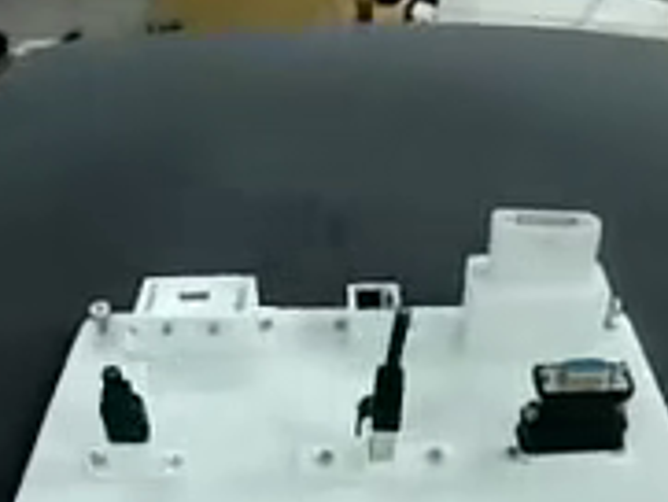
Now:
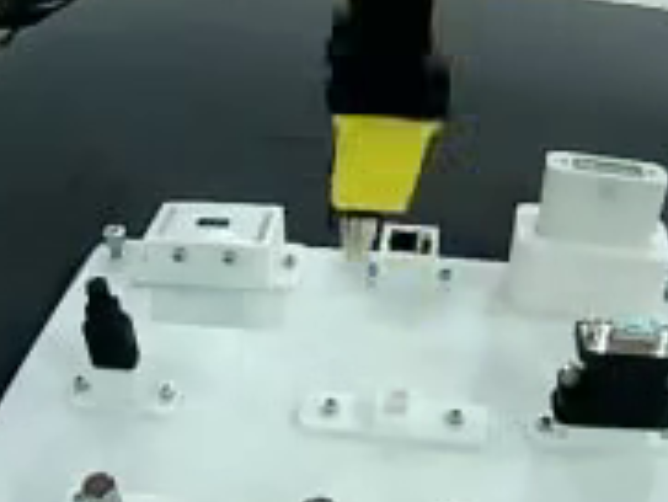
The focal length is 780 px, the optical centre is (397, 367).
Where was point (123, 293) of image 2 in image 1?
[130, 374]
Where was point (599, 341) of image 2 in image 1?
[555, 381]
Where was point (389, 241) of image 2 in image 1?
[355, 300]
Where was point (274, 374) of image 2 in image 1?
[269, 431]
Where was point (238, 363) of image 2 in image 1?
[234, 424]
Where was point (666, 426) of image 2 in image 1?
[617, 446]
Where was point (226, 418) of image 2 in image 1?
[234, 477]
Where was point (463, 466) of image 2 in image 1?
[447, 497]
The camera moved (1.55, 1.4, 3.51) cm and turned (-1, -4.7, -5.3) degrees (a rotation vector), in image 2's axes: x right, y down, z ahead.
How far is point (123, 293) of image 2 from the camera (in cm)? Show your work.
In image 1: (130, 374)
Lens distortion: too large to triangulate
Depth by eye ~ 29.4 cm
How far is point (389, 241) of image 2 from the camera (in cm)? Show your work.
In image 1: (355, 300)
Lens distortion: small
With the camera's turn undone = (355, 300) rotated by (1, 4.7, 5.3) degrees = (426, 286)
Disparity in y = 286 - 241 = 45 px
Pixels from centre = 286 - 367 = -81 px
Depth = (focal length * move down - pixels from centre * move ahead) / disparity = (780 * 1.4 - (-81) * 3.51) / 45 = (1092 - (-284.31)) / 45 = 1376.31 / 45 = 30.6 cm
